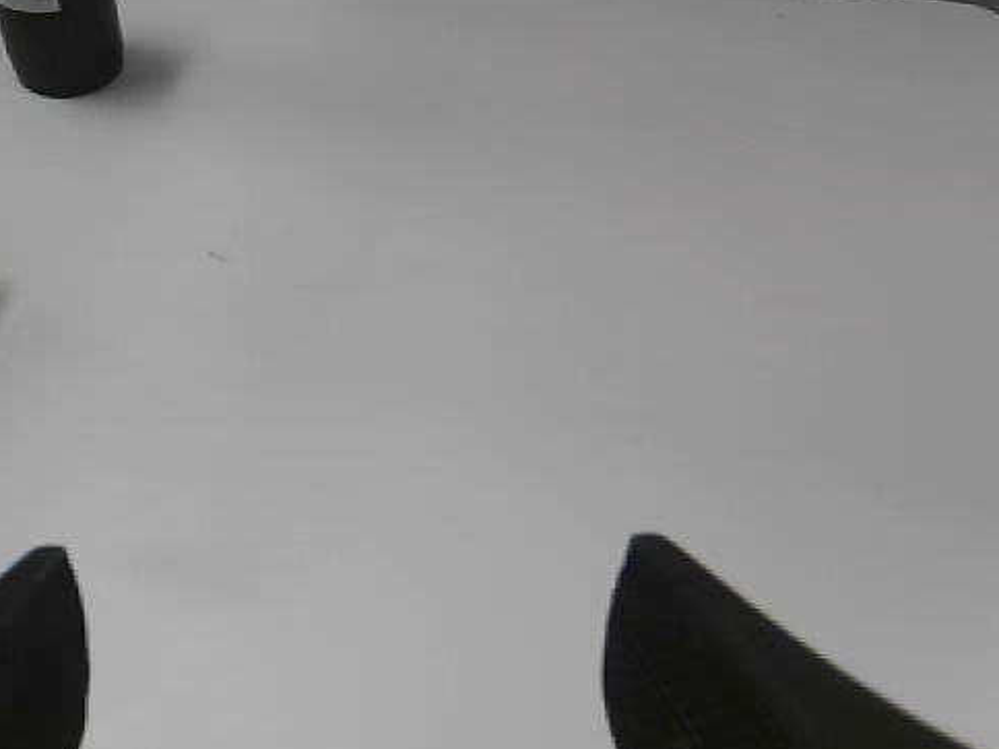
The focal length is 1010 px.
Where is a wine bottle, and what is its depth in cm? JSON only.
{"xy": [52, 17], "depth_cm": 48.9}
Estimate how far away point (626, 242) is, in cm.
46.1
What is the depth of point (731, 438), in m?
0.39
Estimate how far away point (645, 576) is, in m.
0.11
